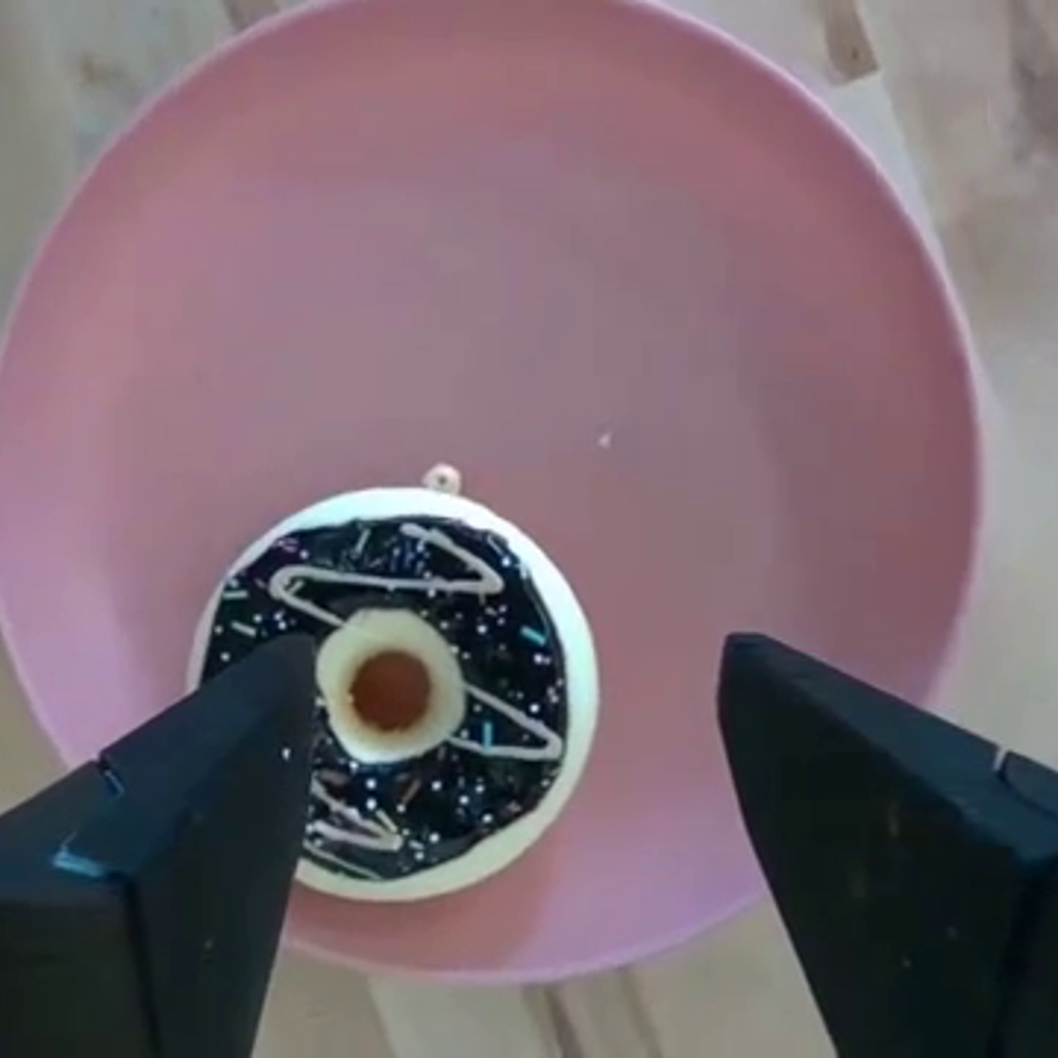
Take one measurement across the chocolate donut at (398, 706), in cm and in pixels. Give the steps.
Actual span ≈ 8.1 cm
Opposite edges: (312, 509), (506, 865)
Span in the image = √((506 − 312)² + (865 − 509)²) = 405 px
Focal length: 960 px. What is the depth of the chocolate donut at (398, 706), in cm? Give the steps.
Depth = focal length × actual span ÷ span in the image = 960 × 8.1 ÷ 405 = 19.2 cm
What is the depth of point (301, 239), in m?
0.21
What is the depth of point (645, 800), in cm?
20.3
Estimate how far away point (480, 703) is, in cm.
18.9
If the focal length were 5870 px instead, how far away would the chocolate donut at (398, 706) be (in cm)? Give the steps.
Depth = focal length × actual span ÷ span in the image = 5870 × 8.1 ÷ 405 = 117.4 cm
